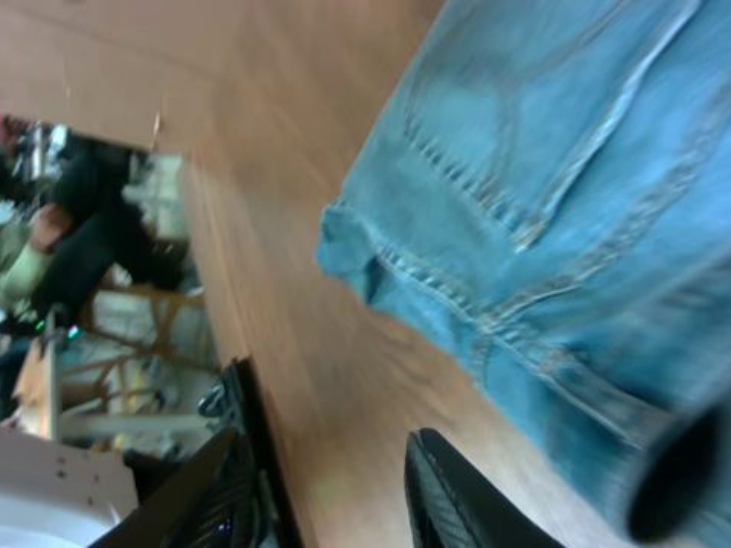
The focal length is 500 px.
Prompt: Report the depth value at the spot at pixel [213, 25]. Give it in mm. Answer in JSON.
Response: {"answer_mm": 644}

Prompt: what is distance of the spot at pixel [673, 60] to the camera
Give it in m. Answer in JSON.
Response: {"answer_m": 0.207}

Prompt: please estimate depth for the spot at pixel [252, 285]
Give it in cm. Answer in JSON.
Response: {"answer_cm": 54.7}

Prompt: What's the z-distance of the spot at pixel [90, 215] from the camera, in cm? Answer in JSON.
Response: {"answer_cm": 169.7}

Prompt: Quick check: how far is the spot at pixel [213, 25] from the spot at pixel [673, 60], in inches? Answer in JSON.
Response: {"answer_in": 23.6}

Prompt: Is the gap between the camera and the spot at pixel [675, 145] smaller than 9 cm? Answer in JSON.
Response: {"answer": false}

